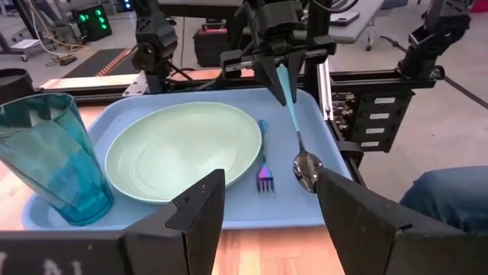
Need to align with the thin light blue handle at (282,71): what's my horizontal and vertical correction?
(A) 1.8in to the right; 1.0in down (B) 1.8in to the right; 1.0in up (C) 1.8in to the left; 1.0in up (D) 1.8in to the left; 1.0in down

B

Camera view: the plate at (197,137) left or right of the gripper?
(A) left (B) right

A

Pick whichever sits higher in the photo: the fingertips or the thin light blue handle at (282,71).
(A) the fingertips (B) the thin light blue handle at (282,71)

B

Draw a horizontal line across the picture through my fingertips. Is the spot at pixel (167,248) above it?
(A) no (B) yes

A

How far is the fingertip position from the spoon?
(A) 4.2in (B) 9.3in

B

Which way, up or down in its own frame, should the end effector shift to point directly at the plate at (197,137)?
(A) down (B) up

A

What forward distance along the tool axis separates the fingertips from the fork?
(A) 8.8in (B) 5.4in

A

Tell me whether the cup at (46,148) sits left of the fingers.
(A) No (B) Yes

B

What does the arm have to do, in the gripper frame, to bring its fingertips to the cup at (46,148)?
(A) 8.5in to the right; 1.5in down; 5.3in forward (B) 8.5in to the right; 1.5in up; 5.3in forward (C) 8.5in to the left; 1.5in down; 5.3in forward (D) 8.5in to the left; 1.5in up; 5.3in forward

C

